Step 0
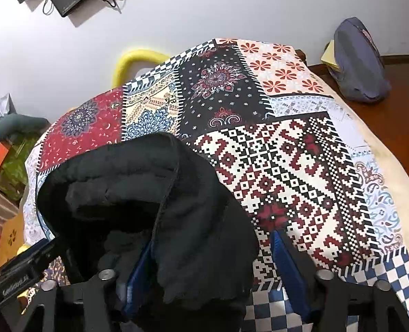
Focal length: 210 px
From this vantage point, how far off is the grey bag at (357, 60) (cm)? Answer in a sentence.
I'd say 77.2 centimeters.
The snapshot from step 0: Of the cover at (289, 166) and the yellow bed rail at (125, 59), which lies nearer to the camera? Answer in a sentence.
That's the cover.
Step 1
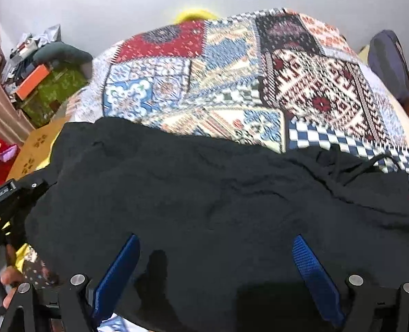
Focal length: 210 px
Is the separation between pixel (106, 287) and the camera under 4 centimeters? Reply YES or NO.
NO
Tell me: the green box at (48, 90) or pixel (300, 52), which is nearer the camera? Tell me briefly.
pixel (300, 52)
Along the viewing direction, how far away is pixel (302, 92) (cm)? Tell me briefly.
Looks like 33.5 centimeters.
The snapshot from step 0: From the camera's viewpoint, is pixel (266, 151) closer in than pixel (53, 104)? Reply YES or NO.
YES
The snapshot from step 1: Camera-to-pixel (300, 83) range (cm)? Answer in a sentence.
That's 33.8 centimeters.
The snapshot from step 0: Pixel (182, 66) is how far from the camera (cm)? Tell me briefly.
About 43.6 centimeters.
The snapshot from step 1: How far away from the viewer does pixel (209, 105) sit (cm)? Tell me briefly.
Approximately 31.0 centimeters.
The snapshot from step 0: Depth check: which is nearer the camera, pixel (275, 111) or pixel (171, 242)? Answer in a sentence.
That would be pixel (171, 242).
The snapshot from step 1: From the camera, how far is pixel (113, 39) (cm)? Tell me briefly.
Roughly 121.7 centimeters.
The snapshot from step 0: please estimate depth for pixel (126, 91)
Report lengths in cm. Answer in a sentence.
The depth is 48.0 centimeters.
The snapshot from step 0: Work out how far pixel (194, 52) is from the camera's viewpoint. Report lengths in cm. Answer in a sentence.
Its depth is about 43.8 centimeters.
